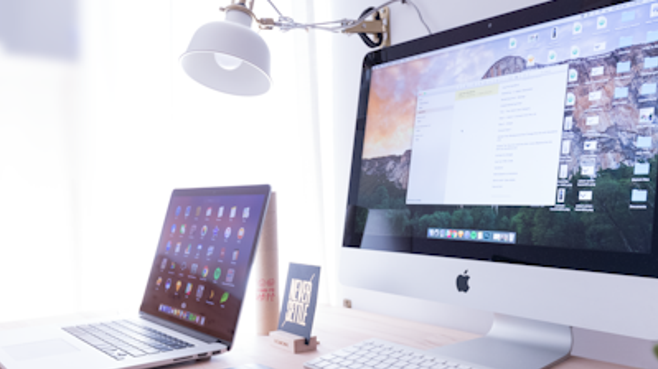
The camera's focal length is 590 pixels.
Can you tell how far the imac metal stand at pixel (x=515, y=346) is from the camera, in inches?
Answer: about 30.0in
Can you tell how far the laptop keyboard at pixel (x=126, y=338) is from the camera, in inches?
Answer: about 31.4in
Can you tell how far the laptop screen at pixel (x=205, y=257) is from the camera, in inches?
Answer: about 34.3in
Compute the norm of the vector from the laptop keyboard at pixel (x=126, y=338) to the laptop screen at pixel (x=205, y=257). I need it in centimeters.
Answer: about 15.2cm
